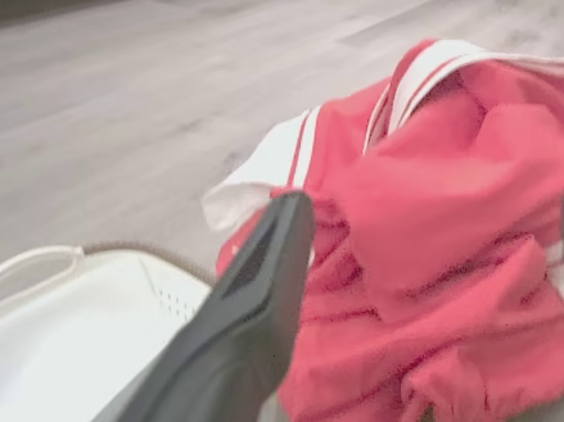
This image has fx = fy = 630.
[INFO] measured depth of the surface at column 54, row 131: 1409 mm
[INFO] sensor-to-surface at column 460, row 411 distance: 235 mm
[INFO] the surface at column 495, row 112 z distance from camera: 291 mm
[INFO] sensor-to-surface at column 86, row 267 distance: 778 mm
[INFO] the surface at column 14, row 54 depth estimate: 1802 mm
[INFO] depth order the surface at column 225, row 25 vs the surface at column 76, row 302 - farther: The surface at column 225, row 25
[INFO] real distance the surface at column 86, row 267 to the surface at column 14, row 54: 1224 mm
